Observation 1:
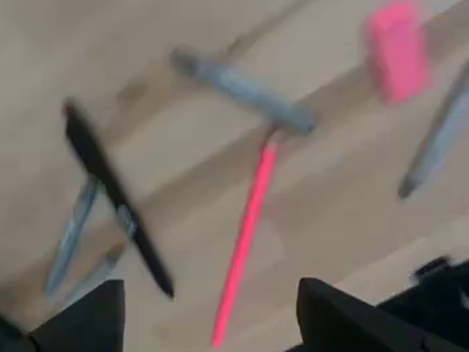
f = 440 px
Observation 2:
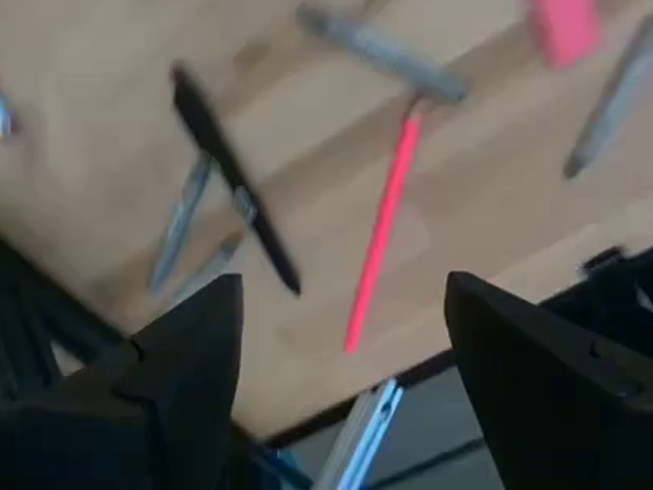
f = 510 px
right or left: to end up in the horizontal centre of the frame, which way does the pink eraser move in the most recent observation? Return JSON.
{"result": "left"}

